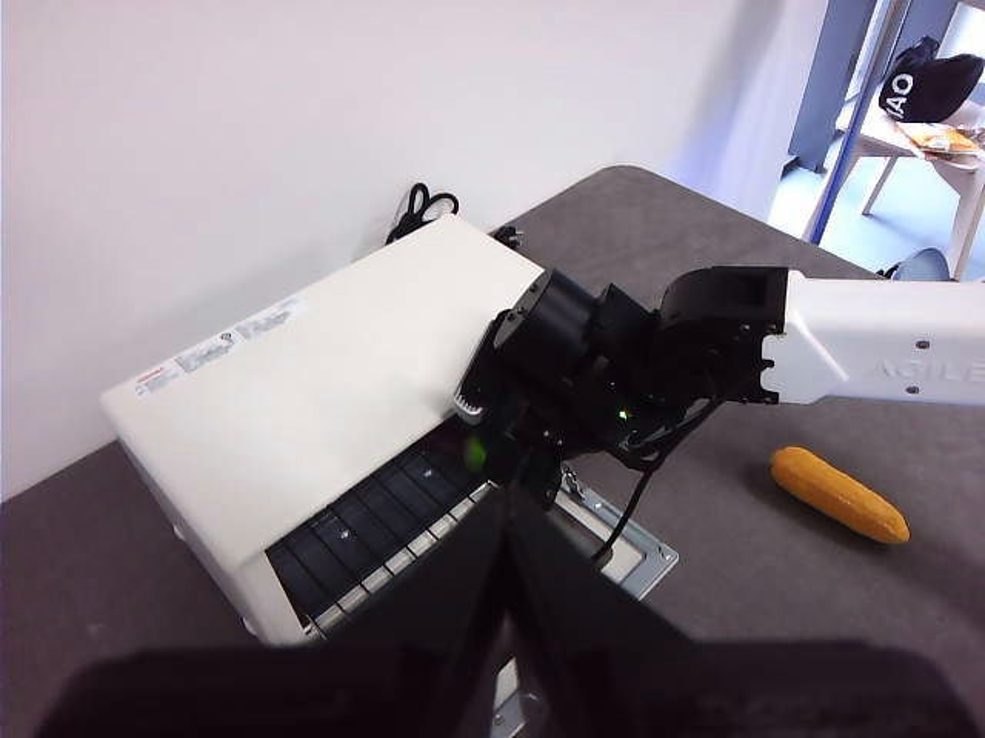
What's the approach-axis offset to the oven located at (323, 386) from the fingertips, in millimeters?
around 400 mm

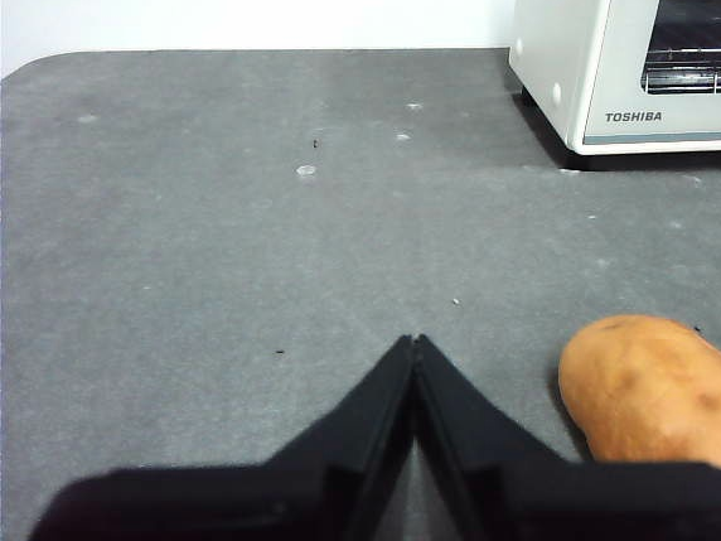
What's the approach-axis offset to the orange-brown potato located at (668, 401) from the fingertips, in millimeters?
around 59 mm

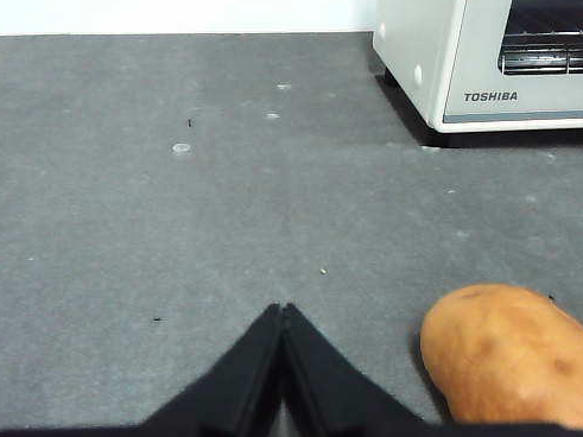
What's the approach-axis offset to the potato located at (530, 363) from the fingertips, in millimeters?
around 58 mm

